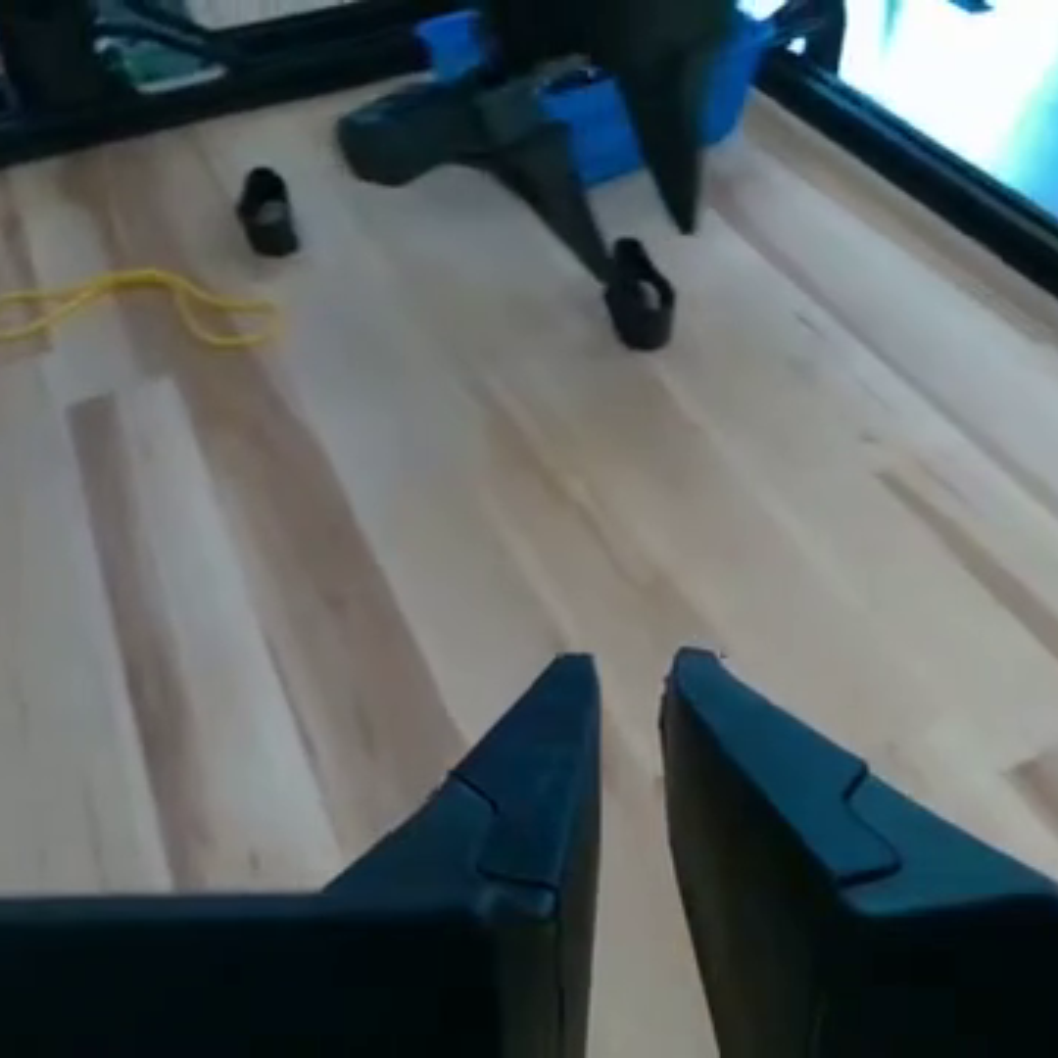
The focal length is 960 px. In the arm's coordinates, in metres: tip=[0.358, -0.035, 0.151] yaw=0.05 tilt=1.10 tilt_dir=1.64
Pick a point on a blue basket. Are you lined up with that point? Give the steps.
Blue basket: pixel (586, 104)
Going straight down, the gripper lands at: (619, 1057)
Error right in the image ≈ 0.001 m
Error up in the image ≈ 0.388 m
Image right, in the arm's axes = (cos(yaw), sin(yaw)) = (cos(0.05), sin(0.05)) = (0.999, 0.050)
Image up, in the arm's axes = (-sin(yaw), cos(yaw)) = (-0.050, 0.999)
Move = error right · image right + error up · image up = 0.001 · (0.999, 0.050) + 0.388 · (-0.050, 0.999) = (-0.018, 0.388) m
New position = tip + move = (0.358, -0.035) + (-0.018, 0.388) = (0.340, 0.353) m
Length of the move = √((-0.018)² + 0.388²) = 0.388 m
Lined up (within 0.02 m)? 0.388 ≥ 0.02, so no
